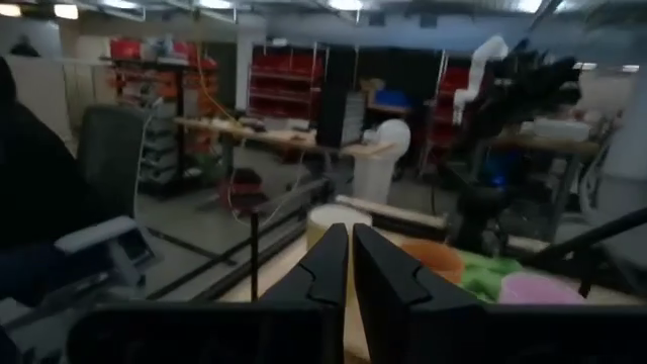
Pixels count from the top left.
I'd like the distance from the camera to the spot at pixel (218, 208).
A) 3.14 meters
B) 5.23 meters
A) 3.14 meters
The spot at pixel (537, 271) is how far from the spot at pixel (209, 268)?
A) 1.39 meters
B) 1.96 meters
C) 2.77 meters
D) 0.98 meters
B) 1.96 meters
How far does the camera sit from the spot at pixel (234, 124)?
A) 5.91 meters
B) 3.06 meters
B) 3.06 meters
